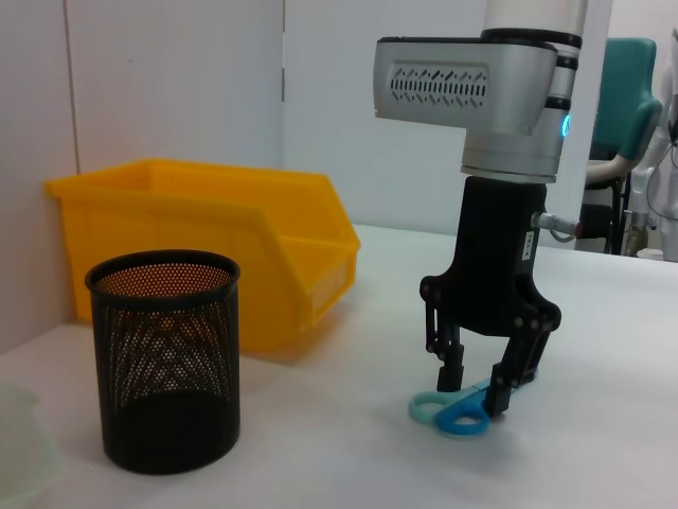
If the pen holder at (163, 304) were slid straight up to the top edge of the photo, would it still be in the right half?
No.
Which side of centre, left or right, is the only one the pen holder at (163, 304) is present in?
Left.
